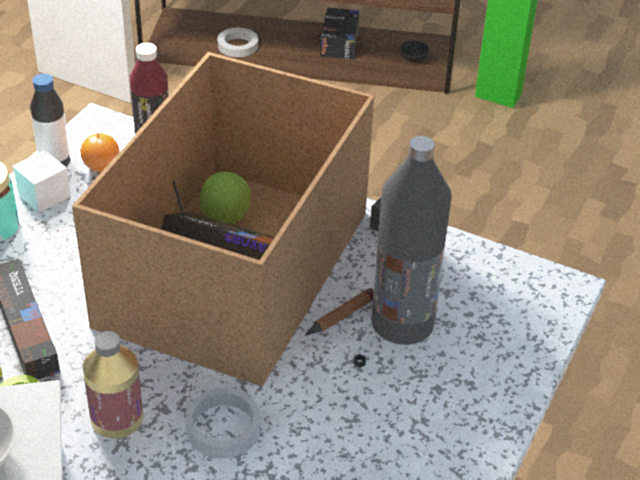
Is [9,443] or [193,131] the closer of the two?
[9,443]

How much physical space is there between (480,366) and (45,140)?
754mm

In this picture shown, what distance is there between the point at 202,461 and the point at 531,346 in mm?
480

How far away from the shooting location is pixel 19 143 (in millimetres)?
3068

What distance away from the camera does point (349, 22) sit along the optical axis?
11.135 feet

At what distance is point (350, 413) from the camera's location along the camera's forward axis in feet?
5.09

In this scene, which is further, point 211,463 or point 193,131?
point 193,131

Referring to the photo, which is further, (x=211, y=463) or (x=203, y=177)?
(x=203, y=177)

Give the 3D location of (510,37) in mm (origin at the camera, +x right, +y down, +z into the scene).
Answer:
(491, -522, 3109)

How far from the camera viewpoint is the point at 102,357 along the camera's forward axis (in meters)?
1.44

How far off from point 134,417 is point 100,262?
0.20 m

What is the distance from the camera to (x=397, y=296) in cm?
158.5

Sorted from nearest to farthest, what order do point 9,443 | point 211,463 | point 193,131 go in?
point 9,443 < point 211,463 < point 193,131

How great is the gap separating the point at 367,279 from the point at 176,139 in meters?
0.34

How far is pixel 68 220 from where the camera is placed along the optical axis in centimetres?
181.1

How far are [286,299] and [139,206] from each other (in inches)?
10.41

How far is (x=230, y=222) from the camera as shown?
178.1 centimetres

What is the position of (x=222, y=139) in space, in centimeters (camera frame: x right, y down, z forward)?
(-15.0, -15.4, 185.4)

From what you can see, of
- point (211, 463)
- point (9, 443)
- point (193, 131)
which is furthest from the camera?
point (193, 131)

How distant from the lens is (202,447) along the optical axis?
58.53 inches

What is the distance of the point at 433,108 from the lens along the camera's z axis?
3233 millimetres

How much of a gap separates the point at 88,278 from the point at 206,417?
0.788ft

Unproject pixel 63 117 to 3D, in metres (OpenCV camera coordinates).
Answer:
(-0.394, -0.188, 1.853)
